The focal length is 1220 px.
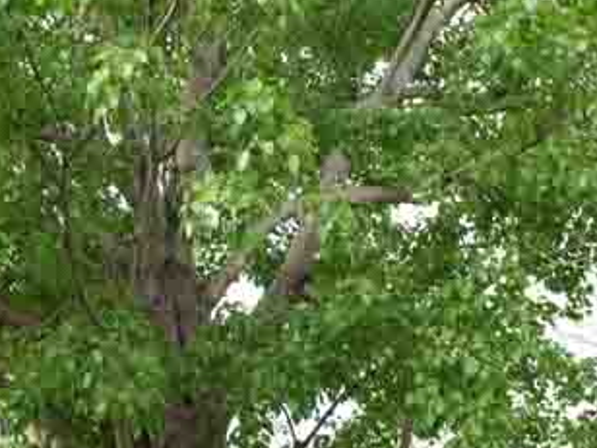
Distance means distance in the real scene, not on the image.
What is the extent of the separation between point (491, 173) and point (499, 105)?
1.44 meters

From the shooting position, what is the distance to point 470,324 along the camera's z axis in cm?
1094

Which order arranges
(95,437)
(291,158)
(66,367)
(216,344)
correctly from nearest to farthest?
(291,158) < (66,367) < (216,344) < (95,437)

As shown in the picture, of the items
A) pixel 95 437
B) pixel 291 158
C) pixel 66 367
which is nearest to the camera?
pixel 291 158

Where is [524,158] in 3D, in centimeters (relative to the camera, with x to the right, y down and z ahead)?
(200, -58, 1109)

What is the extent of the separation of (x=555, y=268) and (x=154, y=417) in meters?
5.51

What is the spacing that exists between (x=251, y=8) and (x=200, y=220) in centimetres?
212

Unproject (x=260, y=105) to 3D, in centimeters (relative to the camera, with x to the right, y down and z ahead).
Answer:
(-28, -85, 894)

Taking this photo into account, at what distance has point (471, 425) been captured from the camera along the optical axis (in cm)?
1032

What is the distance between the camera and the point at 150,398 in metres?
10.6

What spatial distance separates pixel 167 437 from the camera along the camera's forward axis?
1399 centimetres

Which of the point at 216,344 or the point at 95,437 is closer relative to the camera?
the point at 216,344

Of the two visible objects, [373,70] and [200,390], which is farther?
[373,70]

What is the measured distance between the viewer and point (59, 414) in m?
13.5

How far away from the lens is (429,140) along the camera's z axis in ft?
42.3

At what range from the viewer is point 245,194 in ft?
29.8

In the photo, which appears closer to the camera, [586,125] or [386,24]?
[586,125]

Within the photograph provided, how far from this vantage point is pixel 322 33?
13.7 meters

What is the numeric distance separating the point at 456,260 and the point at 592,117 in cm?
218

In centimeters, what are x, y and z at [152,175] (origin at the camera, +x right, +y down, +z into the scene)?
(-144, -47, 1196)

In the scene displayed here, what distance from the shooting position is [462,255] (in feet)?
43.2

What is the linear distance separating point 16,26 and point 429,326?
449cm

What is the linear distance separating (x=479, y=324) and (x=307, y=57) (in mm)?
4839
